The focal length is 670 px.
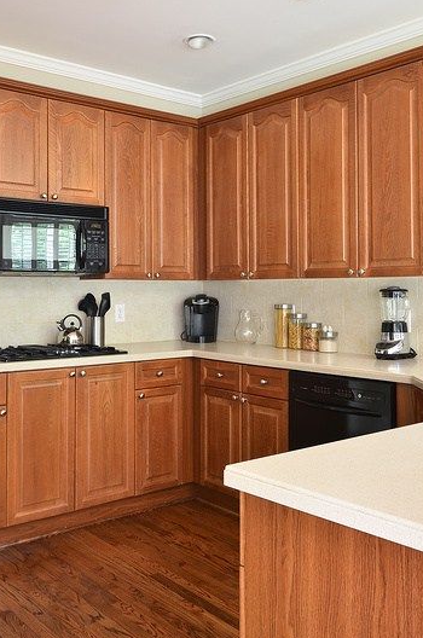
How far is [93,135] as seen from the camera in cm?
384

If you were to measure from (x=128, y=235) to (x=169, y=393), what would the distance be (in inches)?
39.3

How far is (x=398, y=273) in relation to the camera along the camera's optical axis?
3.28m

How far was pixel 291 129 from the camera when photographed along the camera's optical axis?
382cm

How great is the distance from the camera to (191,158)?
4.42m

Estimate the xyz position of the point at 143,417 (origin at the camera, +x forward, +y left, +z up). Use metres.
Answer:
(3.85, 0.39, -0.56)

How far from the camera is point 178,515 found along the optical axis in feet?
12.6

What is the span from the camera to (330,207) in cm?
362

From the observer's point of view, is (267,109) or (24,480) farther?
(267,109)

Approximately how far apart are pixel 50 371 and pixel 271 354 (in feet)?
4.00

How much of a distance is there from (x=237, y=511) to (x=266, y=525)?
2518 mm

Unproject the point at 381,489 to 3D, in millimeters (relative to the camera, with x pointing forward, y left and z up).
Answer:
(1245, -306, -309)

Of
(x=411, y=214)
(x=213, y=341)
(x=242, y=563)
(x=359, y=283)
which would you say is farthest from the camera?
(x=213, y=341)

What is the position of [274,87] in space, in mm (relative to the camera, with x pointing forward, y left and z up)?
(4302, -413, 1510)

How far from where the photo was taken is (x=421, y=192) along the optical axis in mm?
3197

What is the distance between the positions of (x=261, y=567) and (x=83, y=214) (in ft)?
9.10

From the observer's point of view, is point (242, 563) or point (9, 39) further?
point (9, 39)

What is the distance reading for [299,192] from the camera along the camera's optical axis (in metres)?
3.80

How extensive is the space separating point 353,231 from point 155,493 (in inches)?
74.2

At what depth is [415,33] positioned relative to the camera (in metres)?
3.50

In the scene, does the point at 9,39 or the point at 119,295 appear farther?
the point at 119,295

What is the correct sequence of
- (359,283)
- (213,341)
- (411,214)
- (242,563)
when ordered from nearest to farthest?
(242,563) < (411,214) < (359,283) < (213,341)

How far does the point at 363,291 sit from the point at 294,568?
2.67 m
